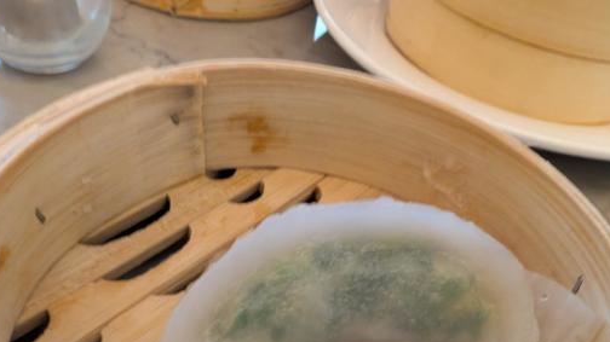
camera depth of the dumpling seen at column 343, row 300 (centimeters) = 25.2
